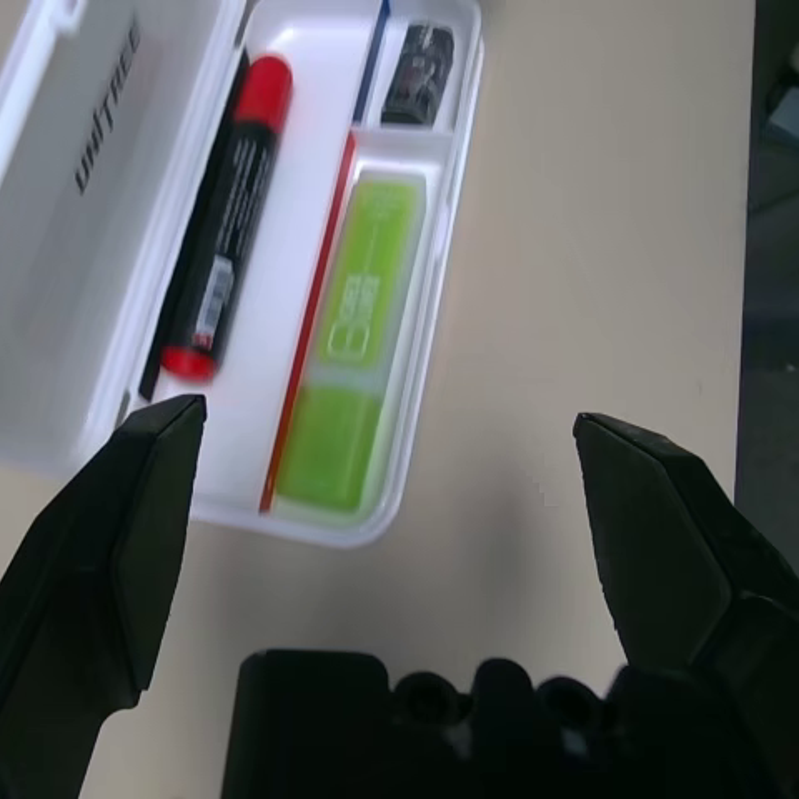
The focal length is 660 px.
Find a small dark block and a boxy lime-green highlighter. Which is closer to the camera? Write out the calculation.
Small dark block: at (421, 79), depth ~ 22.7 cm
Boxy lime-green highlighter: at (358, 342), depth ~ 19.8 cm
Compare the depths: 19.8 < 22.7
Closer to the camera: boxy lime-green highlighter
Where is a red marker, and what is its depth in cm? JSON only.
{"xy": [225, 225], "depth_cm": 21.6}
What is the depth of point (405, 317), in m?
0.20
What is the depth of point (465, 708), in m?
0.06
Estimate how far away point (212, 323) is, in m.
0.21
